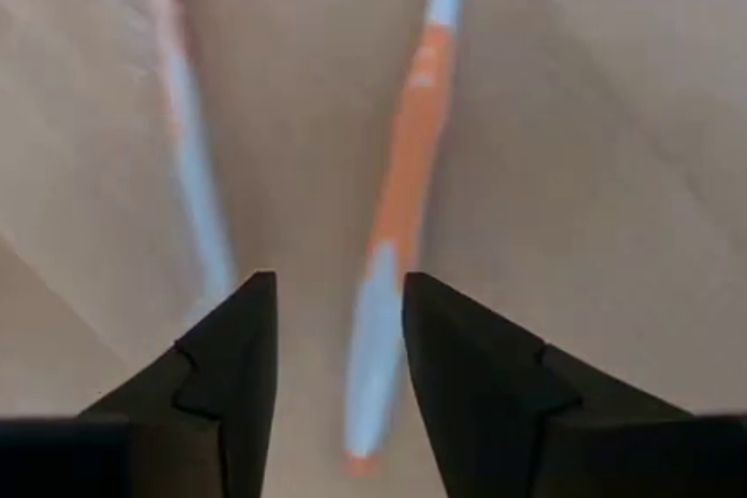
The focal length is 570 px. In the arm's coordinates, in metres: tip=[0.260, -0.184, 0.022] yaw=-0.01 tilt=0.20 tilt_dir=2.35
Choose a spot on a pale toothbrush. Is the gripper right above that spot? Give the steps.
Pale toothbrush: pixel (425, 94)
Going straight down, the gripper lands at: (355, 246)
Offset right in the picture ≈ 0.015 m
Offset up in the picture ≈ 0.037 m
Picture right, in the arm's axes = (cos(yaw), sin(yaw)) = (cos(-0.01), sin(-0.01)) = (1.000, -0.010)
Picture up, in the arm's axes = (-sin(yaw), cos(yaw)) = (0.010, 1.000)
Move = offset right × picture right + offset up × picture up = 0.015 × (1.000, -0.010) + 0.037 × (0.010, 1.000) = (0.015, 0.037) m
Target = tip + move = (0.260, -0.184) + (0.015, 0.037) = (0.275, -0.147) m
Length of the move = √(0.015² + 0.037²) = 0.040 m
Lined up (within 0.02 m)? 0.040 ≥ 0.02, so no
